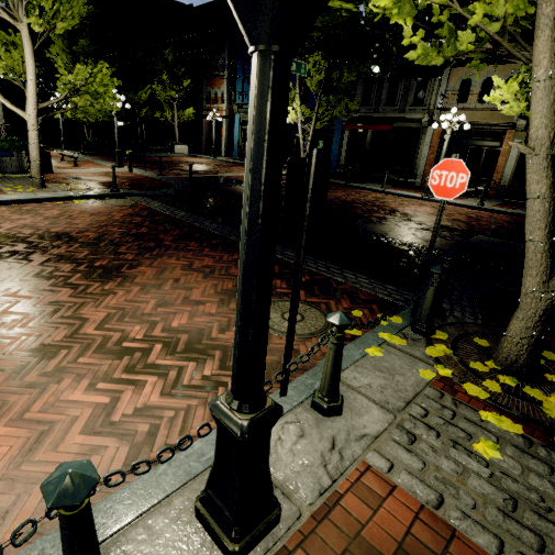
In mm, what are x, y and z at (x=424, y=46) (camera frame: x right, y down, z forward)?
(1378, -2181, 3373)

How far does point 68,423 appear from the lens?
2754 mm

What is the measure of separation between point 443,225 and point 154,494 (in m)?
11.2

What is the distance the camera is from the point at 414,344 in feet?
13.8

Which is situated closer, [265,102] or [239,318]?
[265,102]

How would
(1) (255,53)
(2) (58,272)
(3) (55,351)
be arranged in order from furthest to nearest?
(2) (58,272)
(3) (55,351)
(1) (255,53)

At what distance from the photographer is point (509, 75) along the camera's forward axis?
667 inches

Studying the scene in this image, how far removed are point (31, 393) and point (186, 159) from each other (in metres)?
25.9

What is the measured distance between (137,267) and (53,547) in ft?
14.8

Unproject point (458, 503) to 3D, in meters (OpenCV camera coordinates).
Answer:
(1.16, 1.46, 2.40)

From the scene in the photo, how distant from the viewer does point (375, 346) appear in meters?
4.03

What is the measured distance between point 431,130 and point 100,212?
17.5 metres

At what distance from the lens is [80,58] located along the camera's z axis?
71.2ft

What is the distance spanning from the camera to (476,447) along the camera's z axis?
9.32ft

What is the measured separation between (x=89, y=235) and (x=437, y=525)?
7.45 meters

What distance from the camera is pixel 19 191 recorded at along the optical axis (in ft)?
32.8

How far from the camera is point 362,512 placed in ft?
7.49

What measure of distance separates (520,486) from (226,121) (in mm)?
32083

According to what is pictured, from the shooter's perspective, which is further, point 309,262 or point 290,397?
point 309,262

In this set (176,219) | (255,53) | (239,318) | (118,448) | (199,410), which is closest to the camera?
(255,53)

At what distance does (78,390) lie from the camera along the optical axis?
3.09 meters

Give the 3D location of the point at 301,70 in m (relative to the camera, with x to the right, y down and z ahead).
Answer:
(0.93, -8.27, 13.96)
